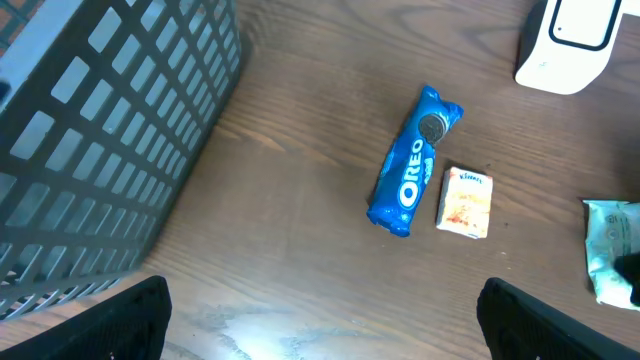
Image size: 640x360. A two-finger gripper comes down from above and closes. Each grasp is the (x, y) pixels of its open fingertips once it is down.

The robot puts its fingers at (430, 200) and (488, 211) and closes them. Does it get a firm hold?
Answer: Yes

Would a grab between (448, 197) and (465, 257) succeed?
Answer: No

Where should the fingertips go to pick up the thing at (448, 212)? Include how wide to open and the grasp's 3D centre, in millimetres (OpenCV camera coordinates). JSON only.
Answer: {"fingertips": [[425, 204], [494, 200]], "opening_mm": 86, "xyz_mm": [169, 26, 398]}

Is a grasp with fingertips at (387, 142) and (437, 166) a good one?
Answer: Yes

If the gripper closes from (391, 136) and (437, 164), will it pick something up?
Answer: Yes

